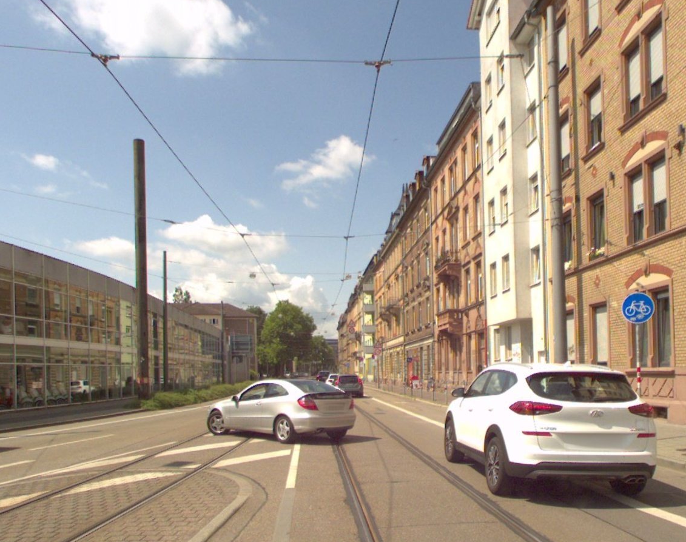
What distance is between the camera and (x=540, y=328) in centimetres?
2189

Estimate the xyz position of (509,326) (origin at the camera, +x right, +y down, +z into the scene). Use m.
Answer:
(7.46, 2.48, 25.74)

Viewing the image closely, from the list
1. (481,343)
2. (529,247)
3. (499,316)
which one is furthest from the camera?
(481,343)

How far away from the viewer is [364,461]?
968 cm

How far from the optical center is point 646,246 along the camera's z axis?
15046 millimetres

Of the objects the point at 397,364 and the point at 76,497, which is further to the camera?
the point at 397,364

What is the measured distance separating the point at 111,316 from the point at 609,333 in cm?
3033

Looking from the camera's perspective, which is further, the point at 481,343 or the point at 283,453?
the point at 481,343

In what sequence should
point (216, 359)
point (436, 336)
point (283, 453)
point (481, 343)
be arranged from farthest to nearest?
point (216, 359)
point (436, 336)
point (481, 343)
point (283, 453)

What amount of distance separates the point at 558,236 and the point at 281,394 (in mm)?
10574

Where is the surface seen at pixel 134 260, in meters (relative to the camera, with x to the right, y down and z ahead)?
(-9.76, -0.33, 28.75)

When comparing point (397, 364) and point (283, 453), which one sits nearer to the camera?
point (283, 453)

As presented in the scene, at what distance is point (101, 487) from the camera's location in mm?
7818

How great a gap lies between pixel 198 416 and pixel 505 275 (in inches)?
536

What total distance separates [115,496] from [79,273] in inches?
1038

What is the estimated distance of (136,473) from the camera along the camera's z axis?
8.96m

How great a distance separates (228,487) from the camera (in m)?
7.66

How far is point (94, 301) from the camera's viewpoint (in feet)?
107

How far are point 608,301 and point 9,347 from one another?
24.2m

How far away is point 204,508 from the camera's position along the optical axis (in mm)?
6356

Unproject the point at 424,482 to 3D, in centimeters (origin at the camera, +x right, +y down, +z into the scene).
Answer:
(111, 283, 760)

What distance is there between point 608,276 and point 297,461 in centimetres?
1156

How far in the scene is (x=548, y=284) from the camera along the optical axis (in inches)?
842
